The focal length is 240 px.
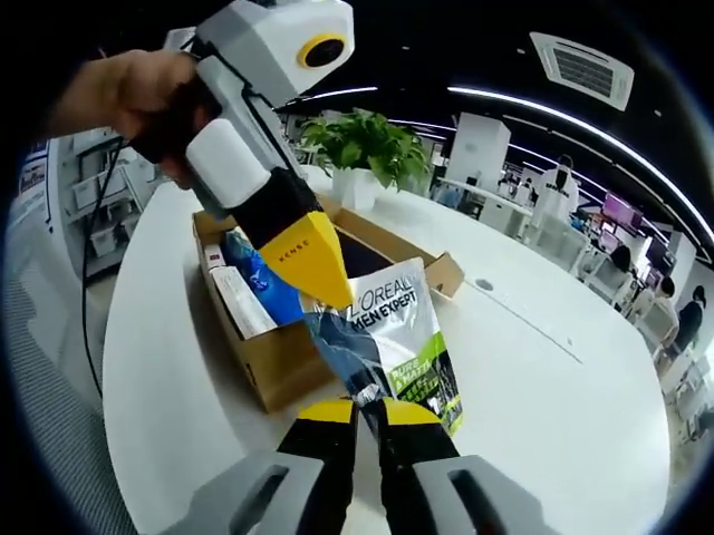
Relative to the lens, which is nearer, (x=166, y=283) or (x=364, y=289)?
(x=364, y=289)

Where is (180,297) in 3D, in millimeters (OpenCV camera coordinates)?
(-254, 13, 246)

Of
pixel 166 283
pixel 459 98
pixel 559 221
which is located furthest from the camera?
pixel 459 98

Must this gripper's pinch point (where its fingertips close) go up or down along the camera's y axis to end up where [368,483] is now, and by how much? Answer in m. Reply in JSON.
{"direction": "down", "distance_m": 0.089}

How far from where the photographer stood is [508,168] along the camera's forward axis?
4999mm

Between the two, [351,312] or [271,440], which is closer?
[351,312]

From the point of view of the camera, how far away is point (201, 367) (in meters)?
0.18

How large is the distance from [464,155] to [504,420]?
5596 millimetres

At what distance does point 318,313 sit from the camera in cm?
10.6

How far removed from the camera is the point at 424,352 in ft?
0.44

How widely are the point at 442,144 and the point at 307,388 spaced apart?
6.48 metres

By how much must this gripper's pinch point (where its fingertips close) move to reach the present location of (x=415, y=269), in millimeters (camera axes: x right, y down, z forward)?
(18, -66, 11)

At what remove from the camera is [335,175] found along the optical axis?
64.3 cm

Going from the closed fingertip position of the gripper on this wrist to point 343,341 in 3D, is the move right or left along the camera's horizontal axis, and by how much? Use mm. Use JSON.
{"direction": "left", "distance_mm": 23}

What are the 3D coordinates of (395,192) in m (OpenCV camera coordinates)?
(0.138, -0.467, 1.079)

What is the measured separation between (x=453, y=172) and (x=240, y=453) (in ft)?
18.68

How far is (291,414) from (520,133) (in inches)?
258.89

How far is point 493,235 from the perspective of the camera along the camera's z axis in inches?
30.76

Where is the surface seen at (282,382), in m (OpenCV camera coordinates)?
(-0.061, 0.070, 0.154)

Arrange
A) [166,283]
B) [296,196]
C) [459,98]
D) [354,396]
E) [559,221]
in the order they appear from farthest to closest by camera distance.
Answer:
[459,98], [559,221], [166,283], [354,396], [296,196]

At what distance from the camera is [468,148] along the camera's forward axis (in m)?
4.25

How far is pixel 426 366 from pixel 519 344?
0.25 meters

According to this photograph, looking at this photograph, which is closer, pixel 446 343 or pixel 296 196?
pixel 296 196

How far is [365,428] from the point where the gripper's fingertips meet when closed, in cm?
7.5

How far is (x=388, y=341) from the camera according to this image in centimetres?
12.1

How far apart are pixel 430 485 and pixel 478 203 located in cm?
447.1

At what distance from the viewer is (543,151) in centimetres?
392.5
